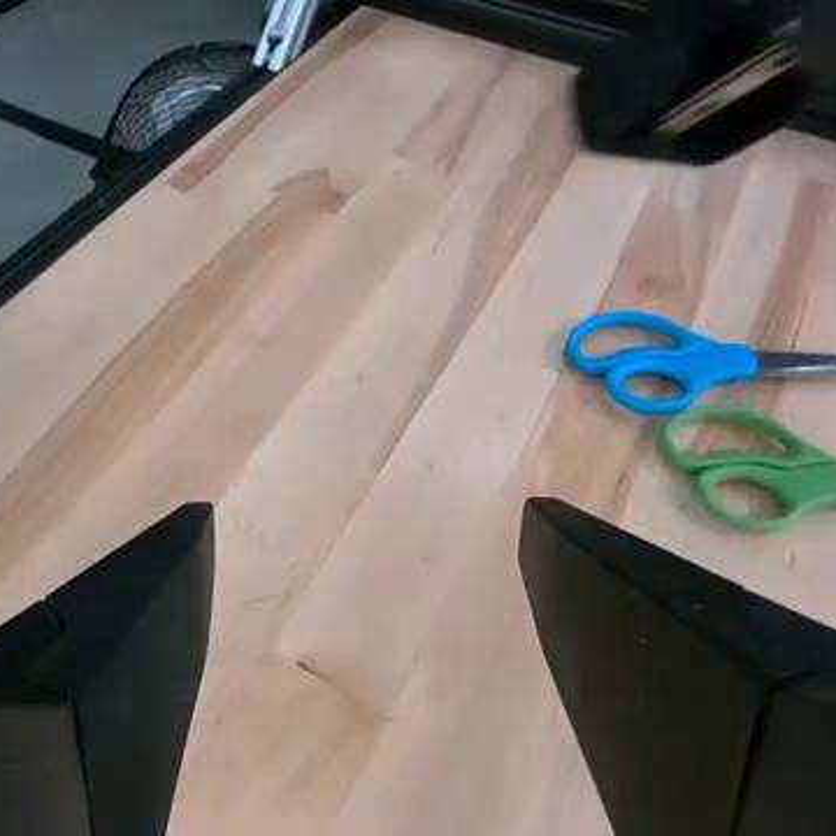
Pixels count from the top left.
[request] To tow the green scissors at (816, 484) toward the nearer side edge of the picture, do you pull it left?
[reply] No.
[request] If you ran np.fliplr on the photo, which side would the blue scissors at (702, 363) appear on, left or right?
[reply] Left.
